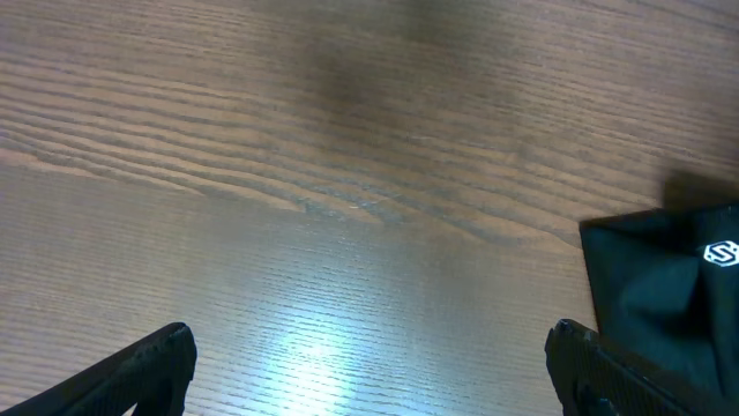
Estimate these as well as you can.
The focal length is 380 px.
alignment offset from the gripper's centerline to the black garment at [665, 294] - Right by 19.6 cm, then down by 8.8 cm.
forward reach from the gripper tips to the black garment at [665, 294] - 12.7 cm.
